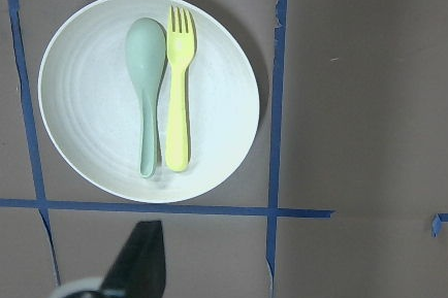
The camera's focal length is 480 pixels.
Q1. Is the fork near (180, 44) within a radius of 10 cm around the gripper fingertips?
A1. no

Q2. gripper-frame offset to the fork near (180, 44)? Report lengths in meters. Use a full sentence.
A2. Measured from the fingertips in the gripper frame, the fork near (180, 44) lies 0.098 m left, 0.042 m up and 0.274 m forward.

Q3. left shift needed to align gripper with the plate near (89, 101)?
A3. yes

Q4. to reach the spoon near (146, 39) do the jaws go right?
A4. no

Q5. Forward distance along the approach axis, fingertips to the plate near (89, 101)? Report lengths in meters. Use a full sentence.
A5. Along the tool axis, the plate near (89, 101) sits beyond the tool tip by 0.291 m.

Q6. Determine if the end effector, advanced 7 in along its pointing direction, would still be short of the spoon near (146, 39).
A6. yes

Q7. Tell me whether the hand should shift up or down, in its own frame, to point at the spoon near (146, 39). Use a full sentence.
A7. In gripper coordinates, pointing straight at the spoon near (146, 39) requires the gripper to move up.

